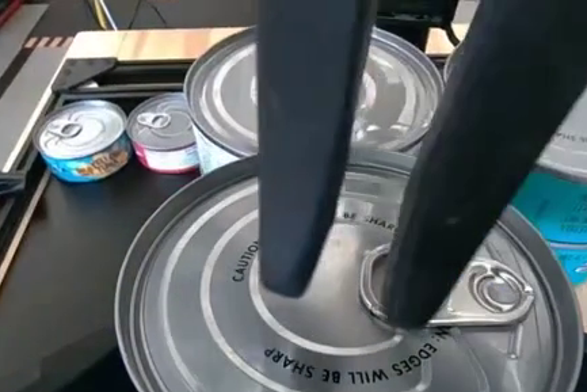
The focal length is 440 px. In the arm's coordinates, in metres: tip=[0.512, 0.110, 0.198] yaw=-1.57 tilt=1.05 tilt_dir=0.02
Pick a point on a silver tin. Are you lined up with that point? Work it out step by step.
Silver tin: pixel (351, 326)
Where the gripper would land if it went straight down: (334, 324)
Error right in the image ~ 0.002 m
Error up in the image ~ -0.014 m
Image right, in the arm's axes = (cos(yaw), sin(yaw)) = (cos(-1.57), sin(-1.57)) = (0.001, -1.000)
Image up, in the arm's axes = (-sin(yaw), cos(yaw)) = (1.000, 0.001)
Move = error right * image right + error up * image up = 0.002 * (0.001, -1.000) + (-0.014) * (1.000, 0.001) = (-0.014, -0.002) m
New position = tip + move = (0.512, 0.110) + (-0.014, -0.002) = (0.498, 0.108) m
Length of the move = sqrt((-0.014)**2 + (-0.002)**2) = 0.014 m
Lined up (within 0.02 m)? 0.014 < 0.02, so yes
